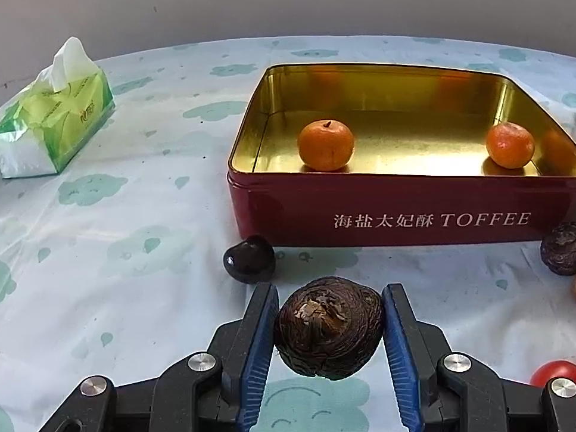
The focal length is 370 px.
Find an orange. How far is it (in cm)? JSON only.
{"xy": [324, 145], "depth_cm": 25.6}
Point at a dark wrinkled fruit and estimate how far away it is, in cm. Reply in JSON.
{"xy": [327, 330], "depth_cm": 10.2}
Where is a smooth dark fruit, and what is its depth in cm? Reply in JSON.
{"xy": [251, 260], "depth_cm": 18.4}
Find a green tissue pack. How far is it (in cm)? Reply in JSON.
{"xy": [52, 117], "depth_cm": 26.5}
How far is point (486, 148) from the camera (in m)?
0.286
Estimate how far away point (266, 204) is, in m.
0.196
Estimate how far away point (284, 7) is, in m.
0.639
